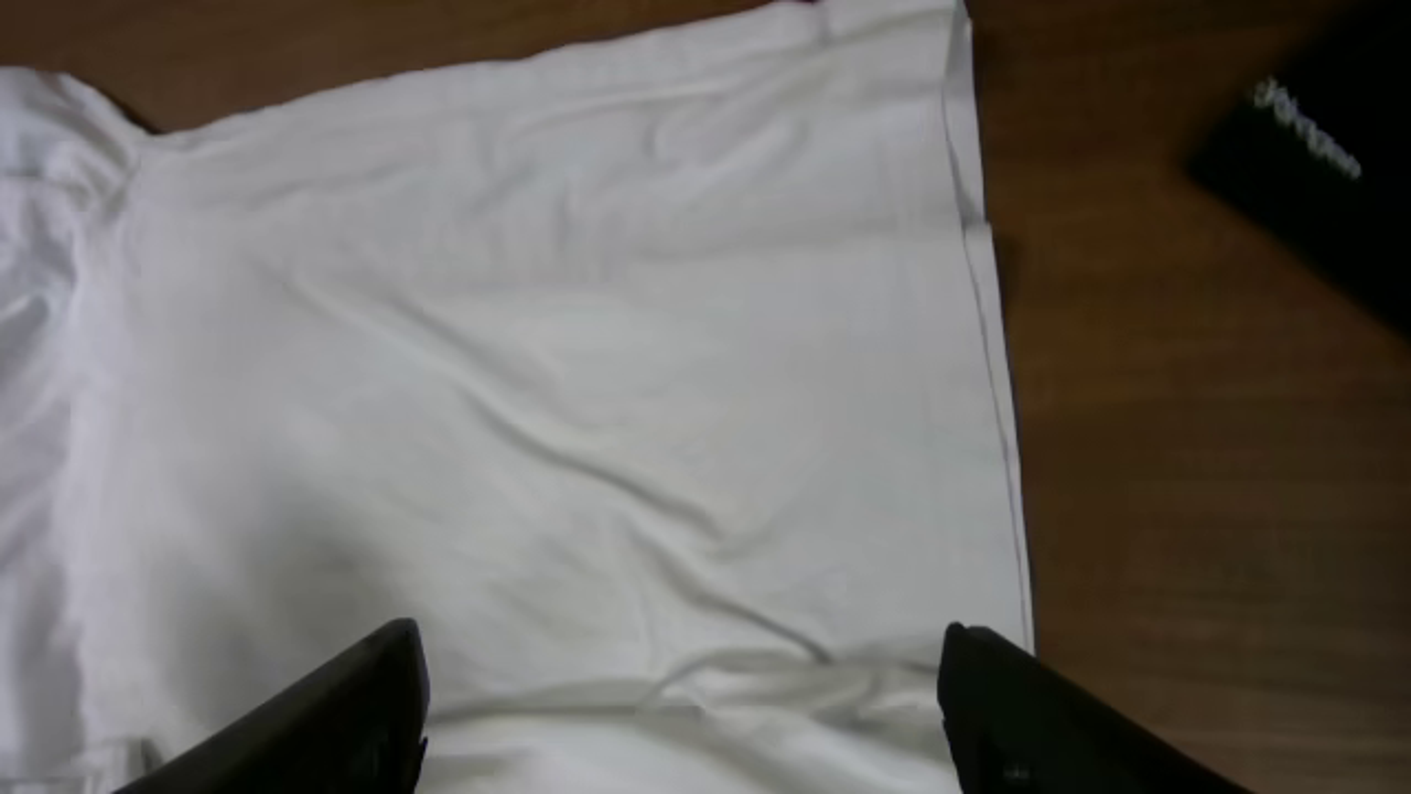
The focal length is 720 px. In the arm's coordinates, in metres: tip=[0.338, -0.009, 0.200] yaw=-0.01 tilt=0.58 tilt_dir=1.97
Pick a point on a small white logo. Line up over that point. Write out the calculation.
Small white logo: at (1271, 95)
Spot straight below the gripper: (827, 531)
Gap right in the image ≈ 0.163 m
Gap up in the image ≈ 0.164 m
Image right, in the arm's axes = (cos(yaw), sin(yaw)) = (cos(-0.01), sin(-0.01)) = (1.000, -0.010)
Image up, in the arm's axes = (-sin(yaw), cos(yaw)) = (0.010, 1.000)
Move = gap right * image right + gap up * image up = 0.163 * (1.000, -0.010) + 0.164 * (0.010, 1.000) = (0.165, 0.162) m
New position = tip + move = (0.338, -0.009) + (0.165, 0.162) = (0.503, 0.153) m
Length of the move = sqrt(0.165^2 + 0.162^2) = 0.231 m
Lined up to begin with (within 0.02 m)? 0.231 >= 0.02, so no
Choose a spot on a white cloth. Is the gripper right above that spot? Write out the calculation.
White cloth: at (501, 351)
Spot straight below the gripper: (827, 531)
Gap right in the image ≈ -0.157 m
Gap up in the image ≈ 0.081 m
Image right, in the arm's axes = (cos(yaw), sin(yaw)) = (cos(-0.01), sin(-0.01)) = (1.000, -0.010)
Image up, in the arm's axes = (-sin(yaw), cos(yaw)) = (0.010, 1.000)
Move = gap right * image right + gap up * image up = -0.157 * (1.000, -0.010) + 0.081 * (0.010, 1.000) = (-0.156, 0.083) m
New position = tip + move = (0.338, -0.009) + (-0.156, 0.083) = (0.182, 0.074) m
Length of the move = sqrt((-0.156)^2 + 0.083^2) = 0.177 m
Lined up (within 0.02 m)? 0.177 >= 0.02, so no
